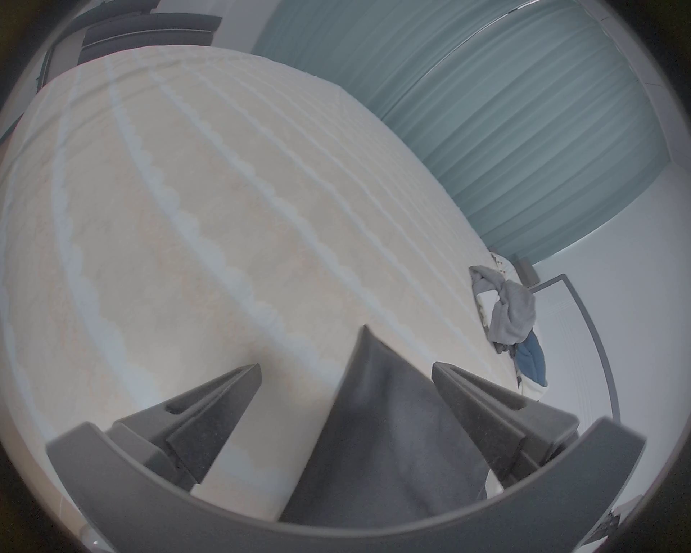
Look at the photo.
Query: Need the farther of the spot at (206, 269) and the spot at (200, 165) from the camera.
Result: the spot at (200, 165)
Query: i need the depth for the spot at (475, 127)
No need to be exact.
Result: 866 mm
Query: which is nearer, the spot at (302, 425) or the spot at (341, 356)
Result: the spot at (302, 425)
Query: I'd like the distance from the camera to the spot at (385, 273). No need to be exact.
Result: 206 mm
Query: From where this photo was taken, how far away is the spot at (450, 201)? No need to be exact.
Result: 841 mm
Query: The spot at (450, 201) and the spot at (475, 127): distance? No need to be exact.
Result: 703 mm
Query: What's the 3D distance the spot at (385, 273) to the spot at (341, 356)? No need to be exact.
Result: 110 mm
